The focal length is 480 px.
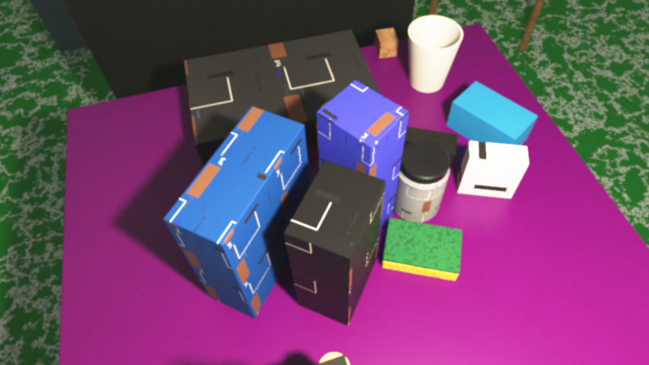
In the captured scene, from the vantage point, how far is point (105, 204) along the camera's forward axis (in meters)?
0.694

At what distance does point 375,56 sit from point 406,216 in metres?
0.343

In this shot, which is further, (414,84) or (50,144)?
(50,144)

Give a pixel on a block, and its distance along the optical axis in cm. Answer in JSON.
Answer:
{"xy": [489, 117], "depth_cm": 69.4}

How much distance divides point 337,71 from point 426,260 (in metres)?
0.332

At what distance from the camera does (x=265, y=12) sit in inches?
43.63

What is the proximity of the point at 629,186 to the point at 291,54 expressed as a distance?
1258 millimetres

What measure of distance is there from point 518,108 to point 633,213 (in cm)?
100.2

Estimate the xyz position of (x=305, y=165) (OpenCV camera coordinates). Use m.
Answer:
(-0.022, -0.020, 0.561)

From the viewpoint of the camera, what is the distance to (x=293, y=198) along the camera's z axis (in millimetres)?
564

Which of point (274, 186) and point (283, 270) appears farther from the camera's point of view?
point (283, 270)

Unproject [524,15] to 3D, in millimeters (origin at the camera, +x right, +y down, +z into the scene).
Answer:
(837, -700, 1994)

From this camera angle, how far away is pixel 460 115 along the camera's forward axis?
2.363ft

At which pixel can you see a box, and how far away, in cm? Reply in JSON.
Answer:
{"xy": [335, 240], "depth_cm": 44.0}

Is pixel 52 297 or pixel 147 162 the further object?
pixel 52 297

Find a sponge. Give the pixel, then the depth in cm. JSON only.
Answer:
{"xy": [422, 248], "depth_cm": 60.8}

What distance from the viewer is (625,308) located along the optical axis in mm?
582

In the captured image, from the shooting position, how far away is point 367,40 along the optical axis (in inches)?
49.46

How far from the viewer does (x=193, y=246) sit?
0.473 meters

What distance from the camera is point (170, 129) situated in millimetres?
772
